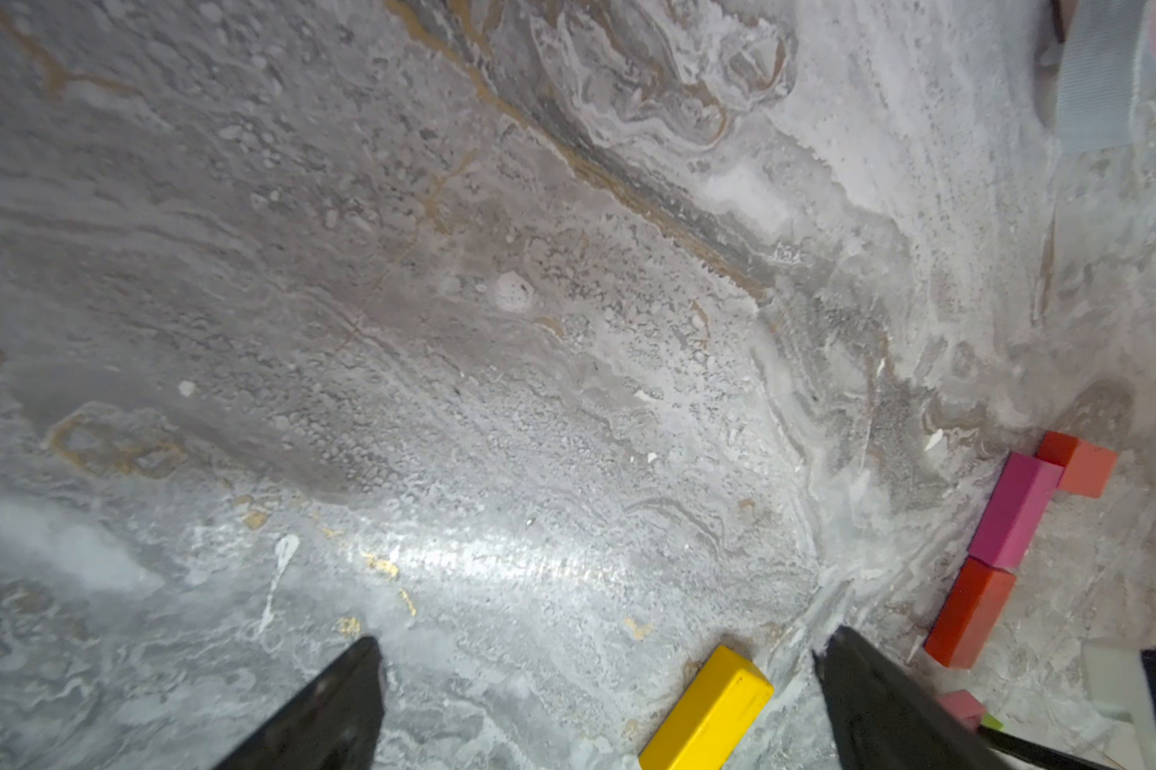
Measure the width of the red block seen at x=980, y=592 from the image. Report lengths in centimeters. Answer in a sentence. The red block seen at x=980, y=592 measures 3.3 cm across.
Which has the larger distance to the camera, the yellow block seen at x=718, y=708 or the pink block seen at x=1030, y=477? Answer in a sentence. In this photo, of the yellow block seen at x=718, y=708 and the pink block seen at x=1030, y=477, the more distant one is the pink block.
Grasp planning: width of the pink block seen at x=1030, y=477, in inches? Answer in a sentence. A gripper closing on the pink block seen at x=1030, y=477 needs an opening of about 1.1 in.
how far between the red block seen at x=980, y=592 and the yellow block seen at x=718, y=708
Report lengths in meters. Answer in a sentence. A string stretched from the red block seen at x=980, y=592 to the yellow block seen at x=718, y=708 would measure 0.181 m.
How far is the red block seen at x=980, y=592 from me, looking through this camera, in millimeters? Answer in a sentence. Looking through the camera, the red block seen at x=980, y=592 is about 257 mm away.
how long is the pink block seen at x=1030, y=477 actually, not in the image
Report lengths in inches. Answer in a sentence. The physical length of the pink block seen at x=1030, y=477 comes to roughly 2.4 in.
